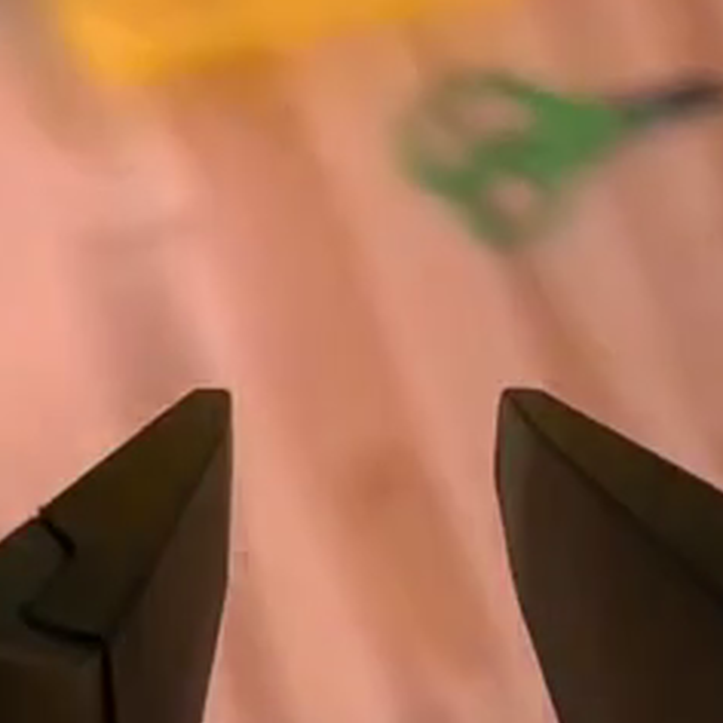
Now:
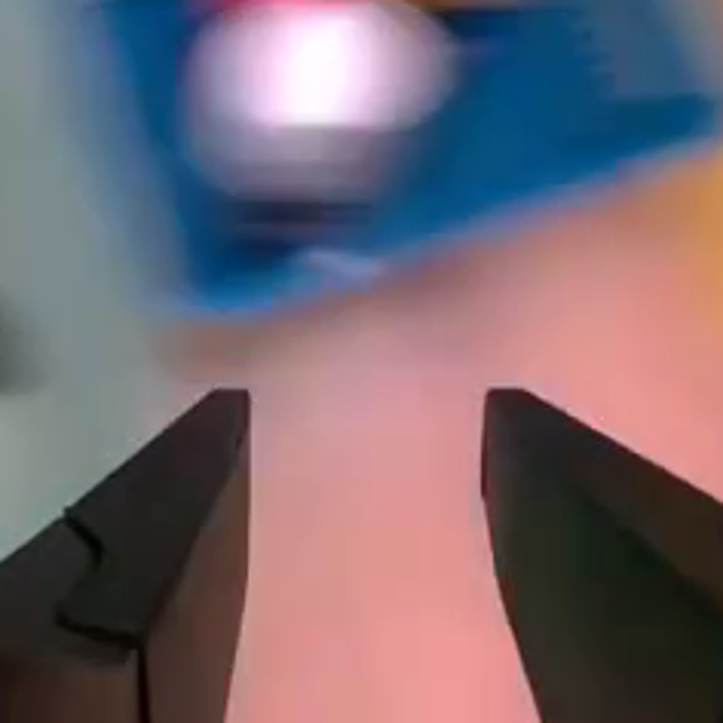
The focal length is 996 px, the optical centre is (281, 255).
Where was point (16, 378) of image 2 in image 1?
out of view
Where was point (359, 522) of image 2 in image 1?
out of view
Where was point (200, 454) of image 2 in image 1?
on the gripper
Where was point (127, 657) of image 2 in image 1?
on the gripper
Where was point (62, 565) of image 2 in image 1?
on the gripper
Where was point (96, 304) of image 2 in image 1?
out of view
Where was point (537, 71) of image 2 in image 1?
out of view
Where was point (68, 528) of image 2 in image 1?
on the gripper
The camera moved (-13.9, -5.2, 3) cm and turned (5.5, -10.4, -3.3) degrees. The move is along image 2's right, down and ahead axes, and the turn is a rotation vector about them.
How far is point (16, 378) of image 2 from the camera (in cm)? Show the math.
Same point in image 1: out of view, so can't triangulate
Estimated depth ≈ 26.2 cm
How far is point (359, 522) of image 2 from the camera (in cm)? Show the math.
Same point in image 1: out of view, so can't triangulate
Estimated depth ≈ 26.2 cm
